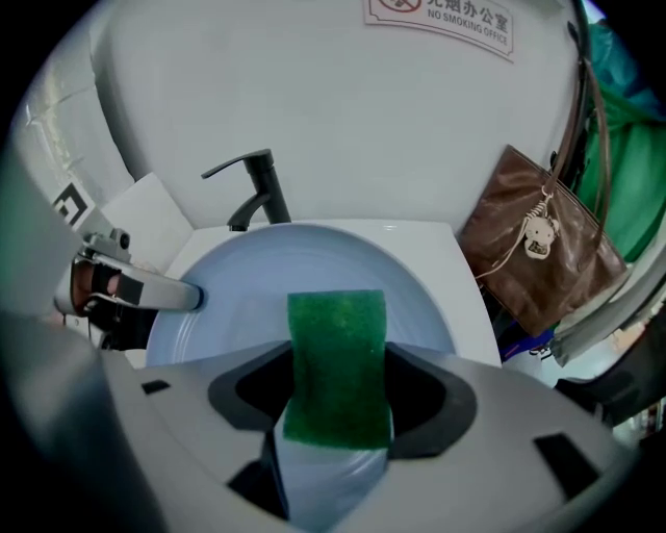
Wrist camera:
The distance from the camera to the green scrubber seen at [335, 359] is 8.8 centimeters.
The depth of point [321, 370] is 8.8 centimeters.
The distance between the lens and point [327, 332] is 9.1 centimeters.
As the crow flies, point [256, 212] to the green scrubber seen at [335, 359] is 41.7 centimeters.
The depth of point [386, 138] is 22.5 centimeters.
From the lens, point [256, 212] is about 38.4 centimeters away.
The scene depth at point [316, 142] is 24.3 centimeters.
Of point [275, 204] and point [274, 234], the one nearer the lens is point [274, 234].
